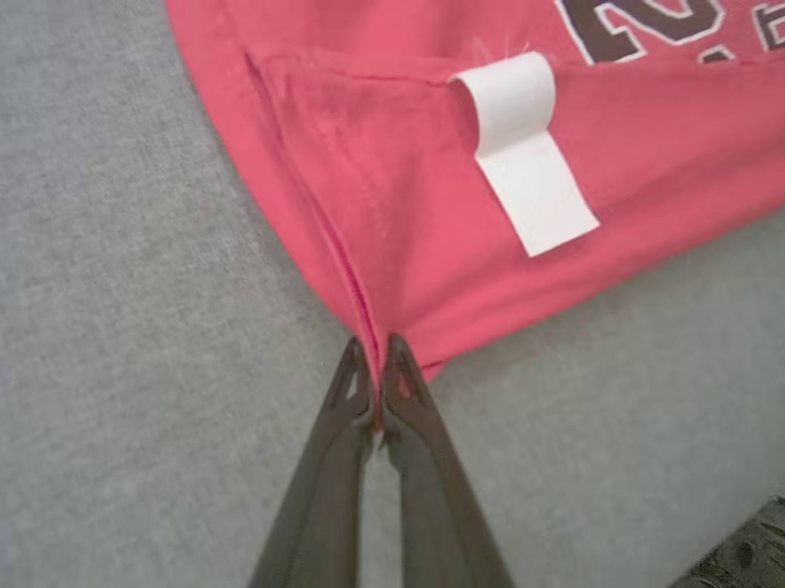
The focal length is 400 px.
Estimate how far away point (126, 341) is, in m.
0.109
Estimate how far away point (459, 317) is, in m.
0.120
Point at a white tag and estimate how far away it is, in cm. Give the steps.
Pixel: (529, 162)
Endpoints: (497, 62), (554, 247)
Apparent span = √((554 - 497)² + (247 - 62)²) = 194 px
Physical span ≈ 5.4 cm
Depth = focal length · physical span / apparent span = 400 · 5.4 / 194 = 11.1 cm
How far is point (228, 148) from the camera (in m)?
0.117
